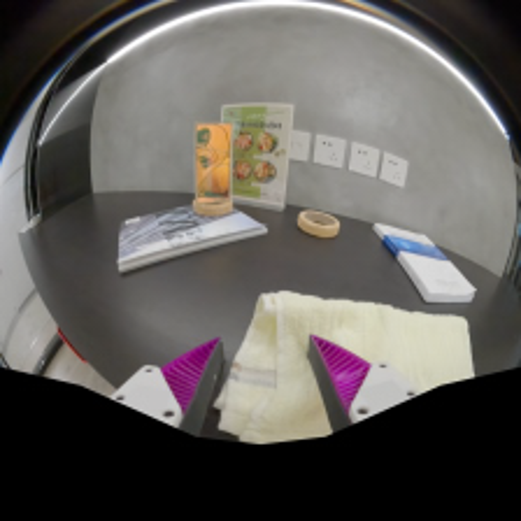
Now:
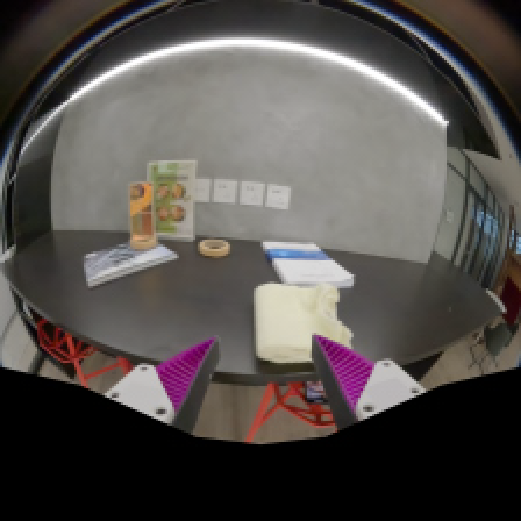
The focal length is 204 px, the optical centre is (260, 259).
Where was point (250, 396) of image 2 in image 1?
hidden
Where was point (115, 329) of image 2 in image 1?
hidden
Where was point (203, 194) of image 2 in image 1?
[300, 150]
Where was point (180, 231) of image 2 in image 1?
[265, 195]
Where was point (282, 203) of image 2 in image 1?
[399, 179]
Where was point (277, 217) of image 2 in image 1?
[392, 195]
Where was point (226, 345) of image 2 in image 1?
hidden
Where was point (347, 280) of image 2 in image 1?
[470, 294]
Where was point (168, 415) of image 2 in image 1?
on the gripper
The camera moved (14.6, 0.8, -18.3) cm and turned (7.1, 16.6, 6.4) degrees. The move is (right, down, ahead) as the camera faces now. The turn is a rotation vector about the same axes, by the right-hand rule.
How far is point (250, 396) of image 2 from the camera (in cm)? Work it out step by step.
In image 1: hidden, so can't triangulate
Depth by eye ≈ 111.6 cm
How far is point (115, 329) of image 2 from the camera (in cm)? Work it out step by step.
In image 1: hidden, so can't triangulate
Depth by eye ≈ 29.7 cm
